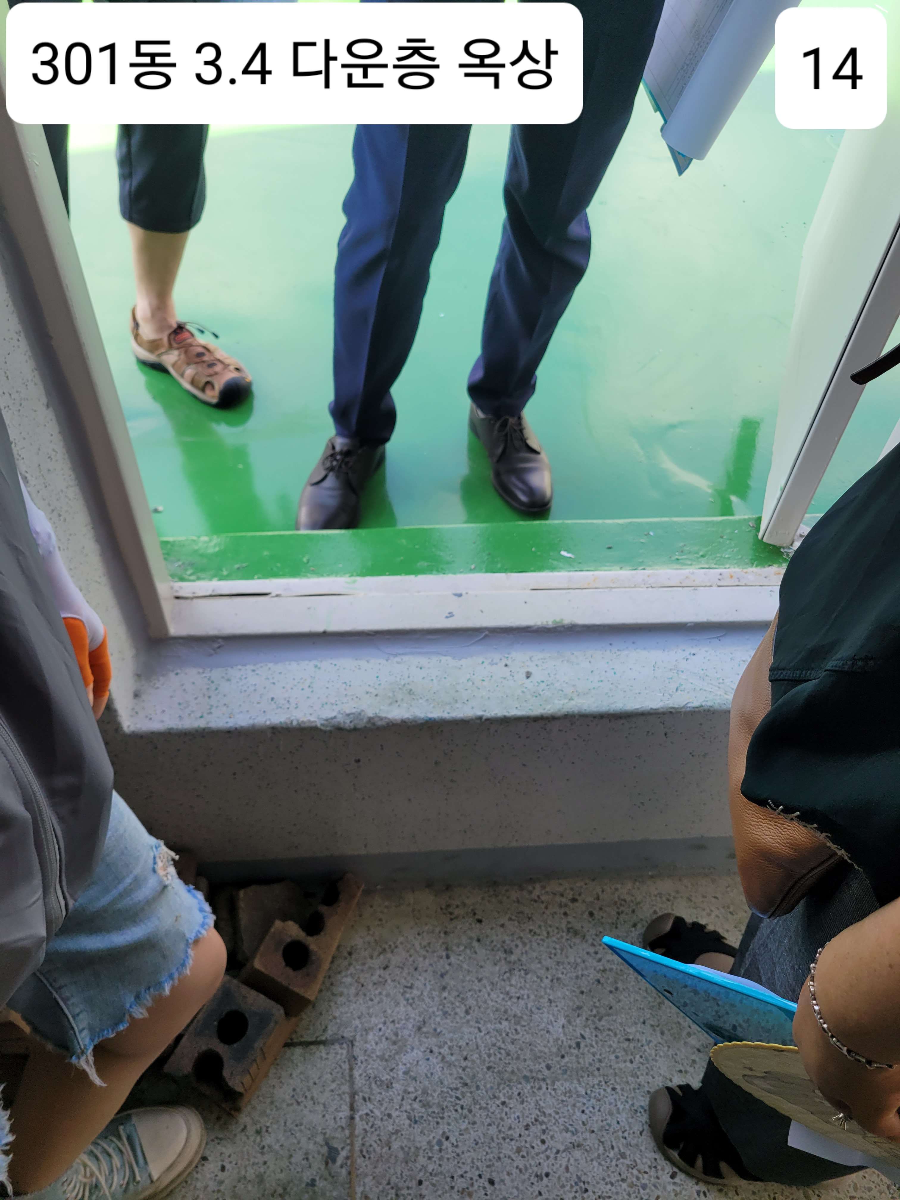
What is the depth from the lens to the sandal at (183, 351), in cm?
177.9
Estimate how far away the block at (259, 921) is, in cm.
131.0
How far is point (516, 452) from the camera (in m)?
1.575
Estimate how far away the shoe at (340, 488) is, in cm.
156.6
